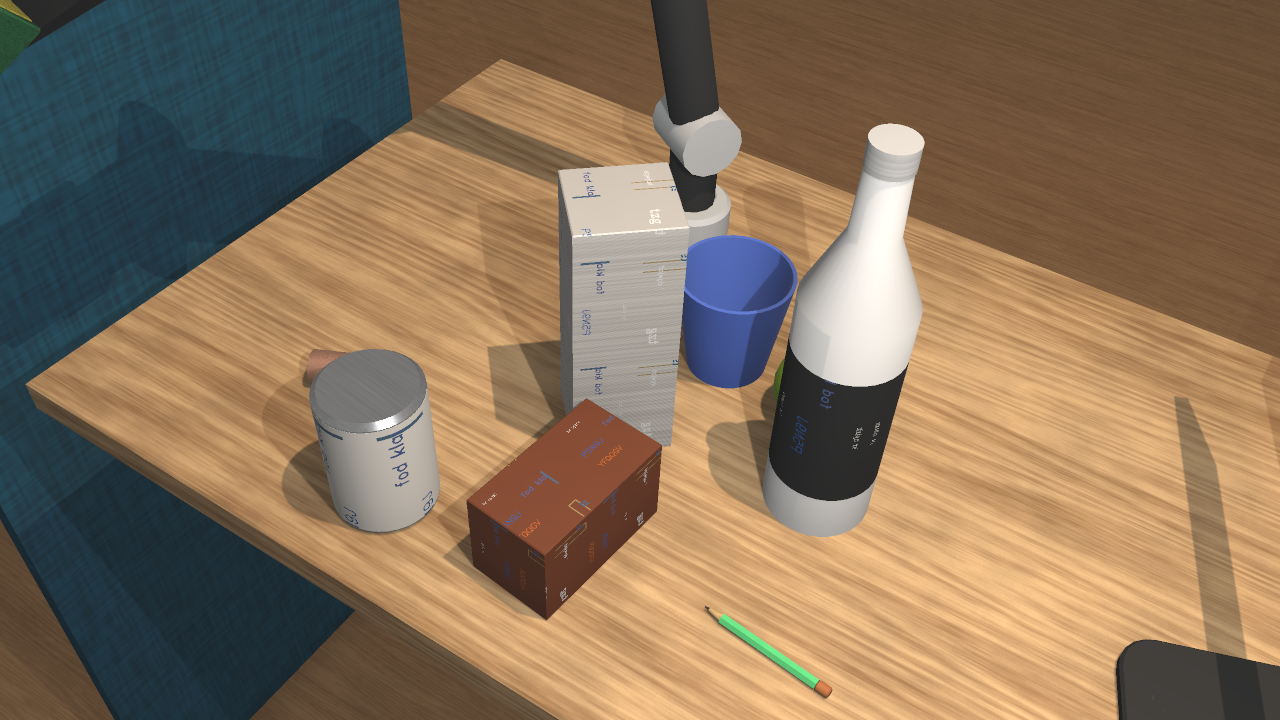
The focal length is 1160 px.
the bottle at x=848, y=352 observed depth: 26.8 inches
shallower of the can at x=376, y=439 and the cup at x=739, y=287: the can
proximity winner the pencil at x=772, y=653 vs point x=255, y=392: the pencil at x=772, y=653
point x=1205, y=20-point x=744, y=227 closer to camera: point x=744, y=227
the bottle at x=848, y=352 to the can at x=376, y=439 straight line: 11.6 inches
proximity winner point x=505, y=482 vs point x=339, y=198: point x=505, y=482
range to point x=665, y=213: 28.5 inches
